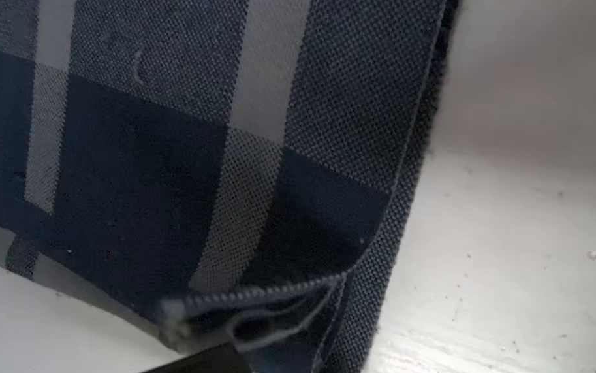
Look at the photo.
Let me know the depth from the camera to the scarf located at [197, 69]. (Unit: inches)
8.7 inches
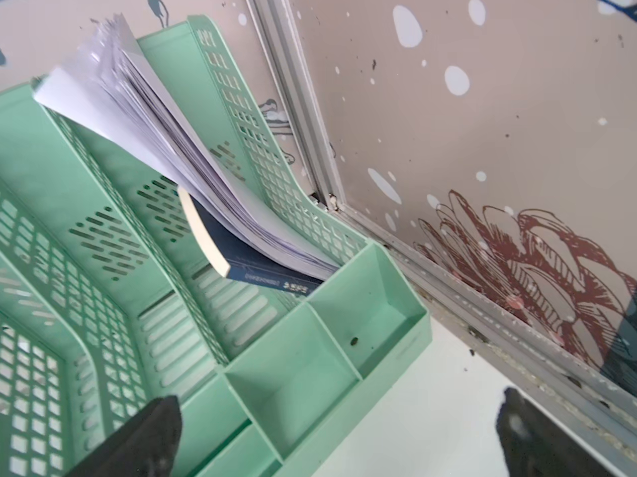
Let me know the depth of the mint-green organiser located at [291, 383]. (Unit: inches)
12.2 inches
